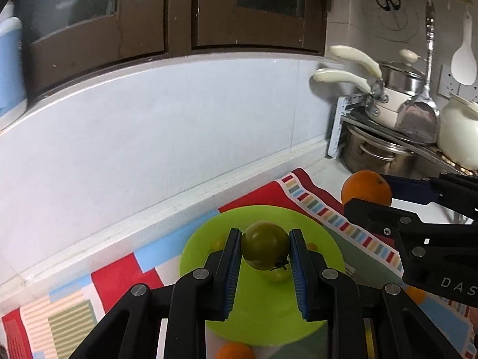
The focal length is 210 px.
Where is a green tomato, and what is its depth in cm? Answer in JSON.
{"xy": [264, 242], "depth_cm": 10.6}
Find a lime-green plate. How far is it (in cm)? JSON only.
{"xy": [266, 316], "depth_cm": 20.9}
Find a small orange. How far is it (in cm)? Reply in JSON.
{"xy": [366, 185], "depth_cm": 13.5}
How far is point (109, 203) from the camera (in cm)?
22.3
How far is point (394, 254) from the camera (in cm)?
28.6
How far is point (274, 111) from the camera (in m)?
0.361
